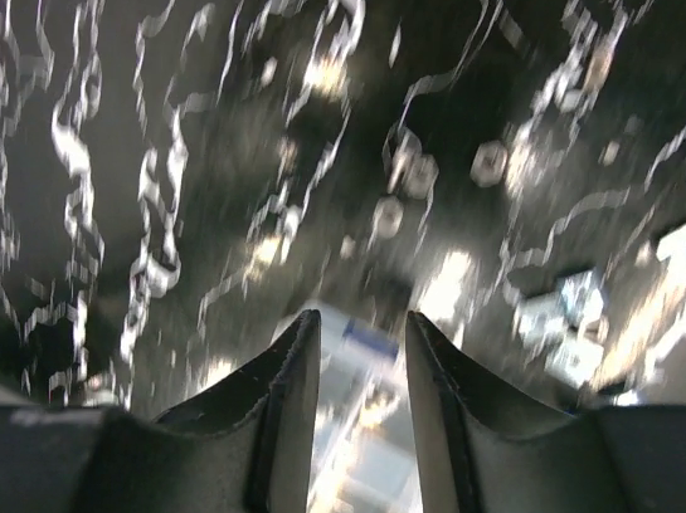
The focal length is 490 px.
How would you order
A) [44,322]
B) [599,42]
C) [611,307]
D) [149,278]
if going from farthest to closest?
[44,322] → [149,278] → [611,307] → [599,42]

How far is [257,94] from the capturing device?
234mm

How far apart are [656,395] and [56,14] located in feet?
1.143

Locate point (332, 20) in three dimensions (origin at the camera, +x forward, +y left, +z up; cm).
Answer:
(21.5, 0.4, 10.3)

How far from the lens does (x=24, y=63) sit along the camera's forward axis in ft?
0.852

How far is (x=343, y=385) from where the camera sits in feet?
0.900

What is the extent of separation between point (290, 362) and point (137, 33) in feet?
0.681

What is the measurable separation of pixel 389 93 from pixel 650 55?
0.106m

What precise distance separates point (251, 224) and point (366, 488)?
0.171 m

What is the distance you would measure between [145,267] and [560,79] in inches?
9.13

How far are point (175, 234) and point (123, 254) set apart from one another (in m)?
0.037

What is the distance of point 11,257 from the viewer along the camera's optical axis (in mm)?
305

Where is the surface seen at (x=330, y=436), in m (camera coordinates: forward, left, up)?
(0.271, 0.007, -0.099)

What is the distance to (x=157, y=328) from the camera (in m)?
0.295

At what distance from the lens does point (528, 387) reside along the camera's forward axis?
0.811 ft

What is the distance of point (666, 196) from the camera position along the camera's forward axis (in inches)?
7.97

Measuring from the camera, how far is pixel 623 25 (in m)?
0.187

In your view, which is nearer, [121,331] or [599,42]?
[599,42]

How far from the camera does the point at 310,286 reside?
260 mm

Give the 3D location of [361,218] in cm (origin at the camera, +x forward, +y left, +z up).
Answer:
(24.0, -0.9, 1.9)

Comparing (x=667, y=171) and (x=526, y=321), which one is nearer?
(x=667, y=171)

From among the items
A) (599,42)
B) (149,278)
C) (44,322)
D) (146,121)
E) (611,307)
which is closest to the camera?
(599,42)
